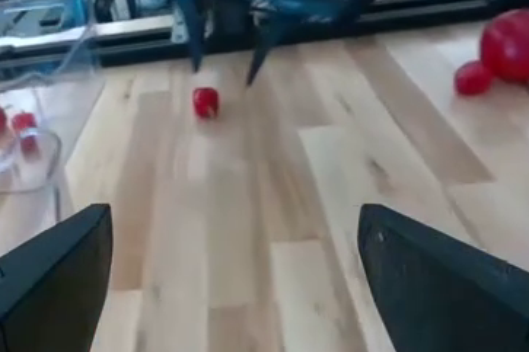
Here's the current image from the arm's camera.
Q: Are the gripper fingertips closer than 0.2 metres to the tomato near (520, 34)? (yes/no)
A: no
